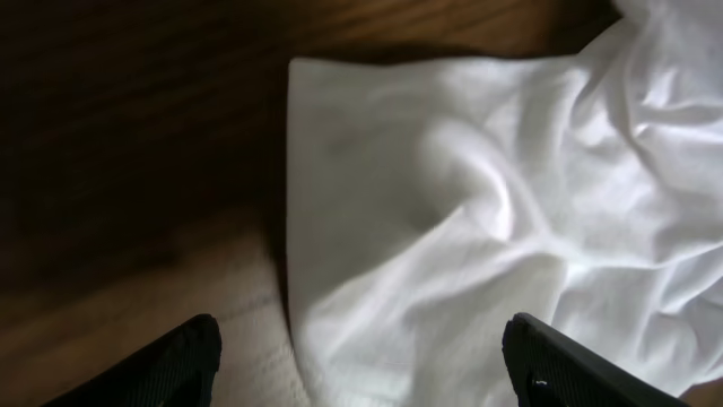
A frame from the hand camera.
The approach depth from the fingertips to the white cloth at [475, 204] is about 0.047 meters.
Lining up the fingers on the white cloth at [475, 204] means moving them 0.040 meters to the right and 0.014 meters up.
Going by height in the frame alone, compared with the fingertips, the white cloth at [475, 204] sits higher.
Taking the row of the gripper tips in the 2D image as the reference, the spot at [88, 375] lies below it.
